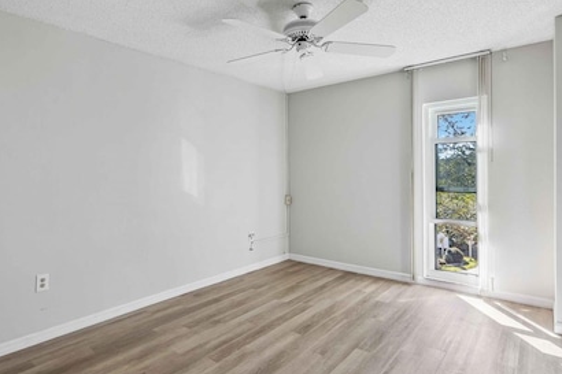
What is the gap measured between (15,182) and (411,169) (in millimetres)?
3943

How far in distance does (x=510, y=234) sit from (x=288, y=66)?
292cm

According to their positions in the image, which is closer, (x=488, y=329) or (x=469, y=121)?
(x=488, y=329)

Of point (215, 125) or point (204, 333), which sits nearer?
point (204, 333)

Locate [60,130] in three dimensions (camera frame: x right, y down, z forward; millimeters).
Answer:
(-1828, -470, 2831)

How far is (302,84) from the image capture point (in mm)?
4891

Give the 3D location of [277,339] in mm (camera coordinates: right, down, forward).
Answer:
(-40, 1200, 2921)

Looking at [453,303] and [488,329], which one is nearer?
[488,329]

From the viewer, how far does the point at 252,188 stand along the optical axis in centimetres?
486

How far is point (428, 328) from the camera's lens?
319 centimetres

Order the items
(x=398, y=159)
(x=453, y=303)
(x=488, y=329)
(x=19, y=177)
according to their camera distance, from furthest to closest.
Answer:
1. (x=398, y=159)
2. (x=453, y=303)
3. (x=488, y=329)
4. (x=19, y=177)

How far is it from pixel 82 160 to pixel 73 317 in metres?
1.32

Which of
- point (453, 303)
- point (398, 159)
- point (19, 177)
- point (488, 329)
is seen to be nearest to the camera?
point (19, 177)

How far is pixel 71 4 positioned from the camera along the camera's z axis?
7.98 ft

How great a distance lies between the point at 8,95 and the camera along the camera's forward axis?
252cm

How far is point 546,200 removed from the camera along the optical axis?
142 inches

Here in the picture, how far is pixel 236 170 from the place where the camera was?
458 cm

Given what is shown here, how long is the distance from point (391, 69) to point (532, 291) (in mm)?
2737

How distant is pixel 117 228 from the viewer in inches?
129

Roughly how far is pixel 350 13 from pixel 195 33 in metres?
1.52

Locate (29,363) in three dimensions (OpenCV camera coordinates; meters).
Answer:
(-1.76, 1.23, 2.46)

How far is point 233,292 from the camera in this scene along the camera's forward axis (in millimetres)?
3977

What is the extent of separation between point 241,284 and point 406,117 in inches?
110
